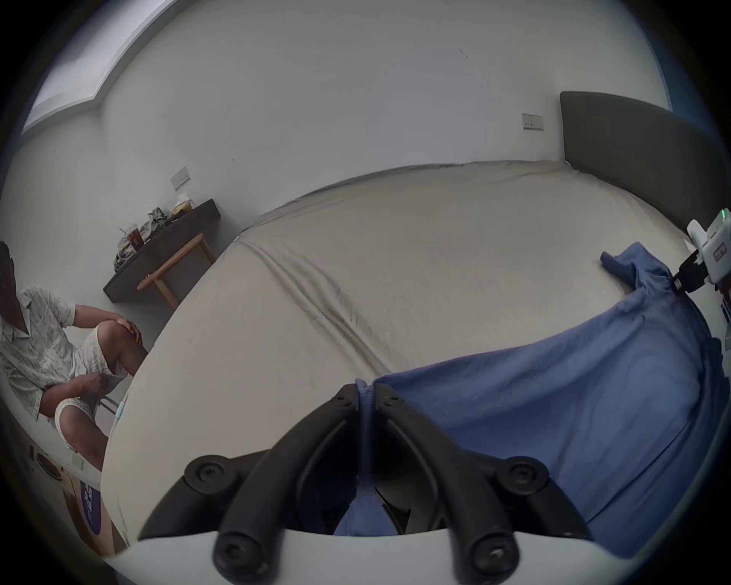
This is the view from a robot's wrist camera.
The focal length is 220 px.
How far would I have to move to get from the surface at column 244, row 230 to the surface at column 335, row 243 in a straight line?
(A) 36.0 cm
(B) 74.2 cm
B

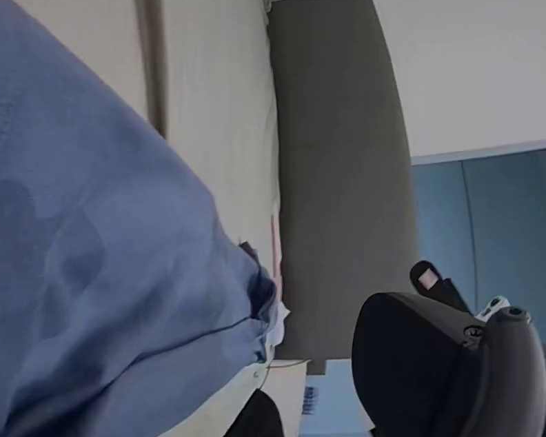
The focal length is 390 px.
How far would I have to move to get from the surface at column 298, row 269 to the surface at column 465, row 22 in a straight line?
(A) 132.9 cm
(B) 89.1 cm
(C) 59.8 cm
(D) 40.1 cm
A

